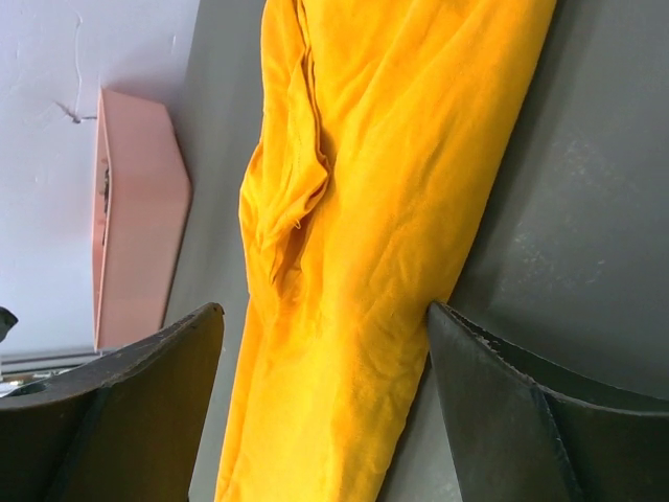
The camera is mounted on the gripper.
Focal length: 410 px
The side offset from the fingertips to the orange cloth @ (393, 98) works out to 2.5 cm right.
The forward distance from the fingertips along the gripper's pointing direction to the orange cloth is 5.5 cm.
